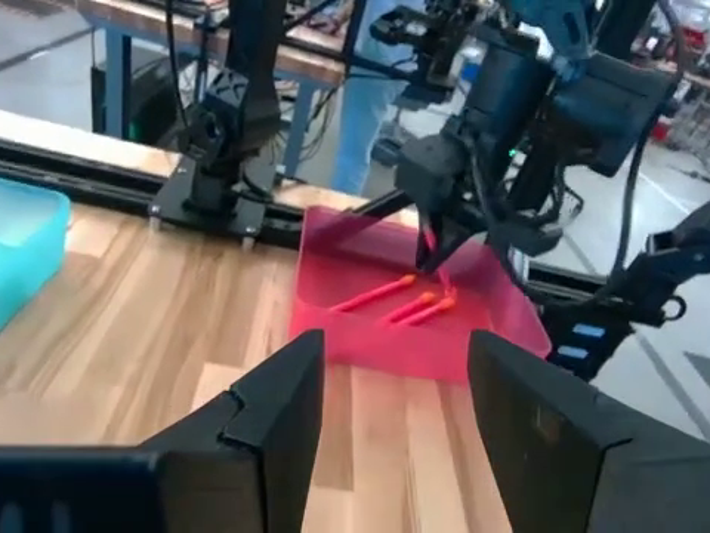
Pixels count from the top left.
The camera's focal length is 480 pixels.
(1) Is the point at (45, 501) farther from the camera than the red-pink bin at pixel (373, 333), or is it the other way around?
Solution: The red-pink bin at pixel (373, 333)
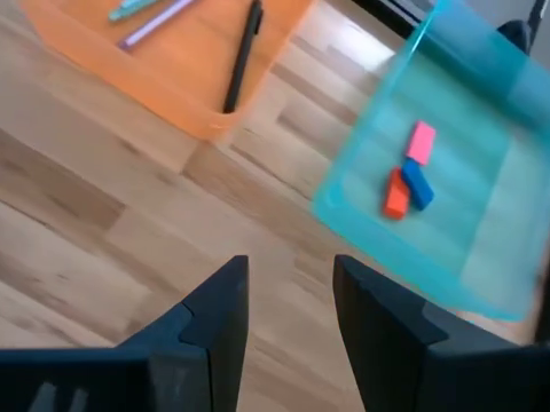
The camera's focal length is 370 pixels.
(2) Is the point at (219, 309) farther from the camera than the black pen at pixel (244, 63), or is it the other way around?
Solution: The black pen at pixel (244, 63)
